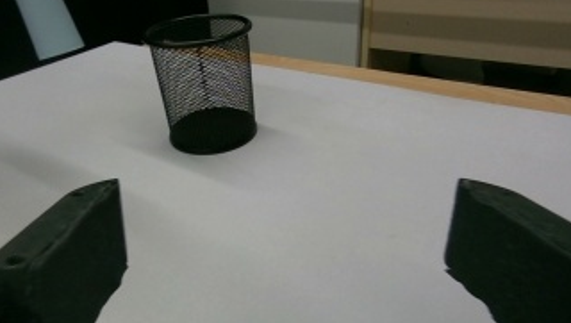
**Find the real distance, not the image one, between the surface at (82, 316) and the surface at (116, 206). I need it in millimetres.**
25 millimetres

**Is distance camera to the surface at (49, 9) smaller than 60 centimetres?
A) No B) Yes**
B

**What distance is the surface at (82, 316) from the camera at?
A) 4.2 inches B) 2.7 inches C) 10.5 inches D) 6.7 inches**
B

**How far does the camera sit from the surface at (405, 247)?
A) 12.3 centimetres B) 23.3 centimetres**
B

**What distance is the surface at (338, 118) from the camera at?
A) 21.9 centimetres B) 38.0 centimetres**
B

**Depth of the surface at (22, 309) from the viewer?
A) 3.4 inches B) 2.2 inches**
B

